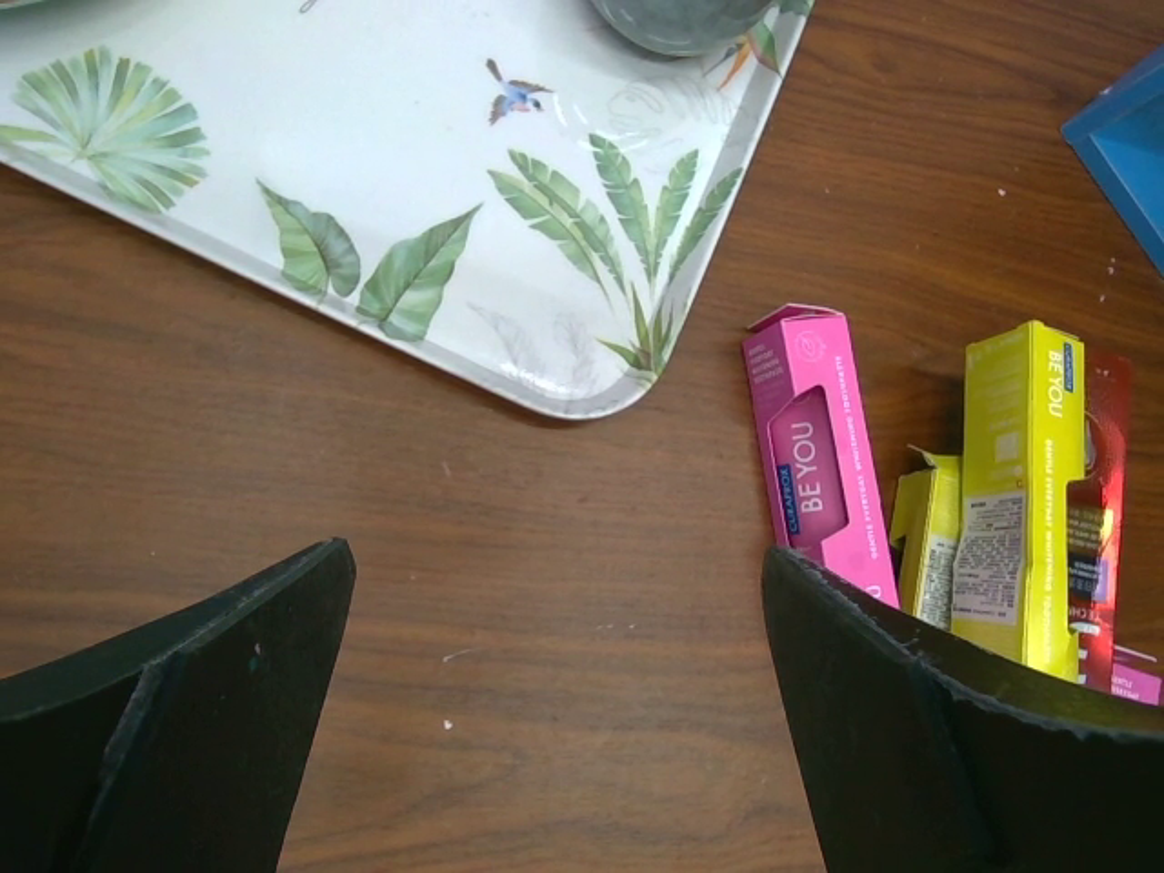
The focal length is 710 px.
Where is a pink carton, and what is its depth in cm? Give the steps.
Pixel: (797, 355)
Edges: (765, 469), (870, 450)
Span in the image = √((870 - 765)² + (469 - 450)²) = 107 px
Physical span ≈ 4.6 cm
Distance = focal length · physical span / span in the image = 710 · 4.6 / 107 = 30.5 cm
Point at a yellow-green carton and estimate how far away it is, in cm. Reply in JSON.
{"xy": [1024, 373], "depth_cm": 29.4}
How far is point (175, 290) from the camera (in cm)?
27.9
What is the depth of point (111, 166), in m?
0.273
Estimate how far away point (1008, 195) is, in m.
0.391
